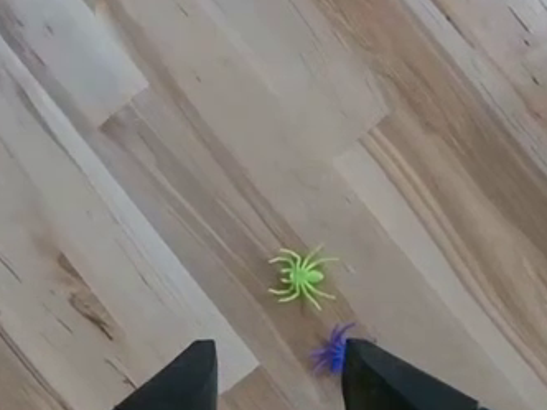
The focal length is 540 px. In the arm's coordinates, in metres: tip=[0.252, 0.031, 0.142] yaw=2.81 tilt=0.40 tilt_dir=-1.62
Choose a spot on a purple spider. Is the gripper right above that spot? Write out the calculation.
Purple spider: pixel (328, 354)
Spot straight below the gripper: (295, 316)
Error right in the picture ≈ 0.016 m
Error up in the picture ≈ -0.019 m
Picture right, in the arm's axes = (cos(yaw), sin(yaw)) = (cos(2.81), sin(2.81)) = (-0.946, 0.326)
Picture up, in the arm's axes = (-sin(yaw), cos(yaw)) = (-0.326, -0.946)
Move = error right × picture right + error up × picture up = 0.016 × (-0.946, 0.326) + (-0.019) × (-0.326, -0.946) = (-0.009, 0.023) m
Target = tip + move = (0.252, 0.031) + (-0.009, 0.023) = (0.243, 0.054) m
Length of the move = √((-0.009)² + 0.023²) = 0.025 m
Lined up (within 0.02 m)? 0.025 ≥ 0.02, so no
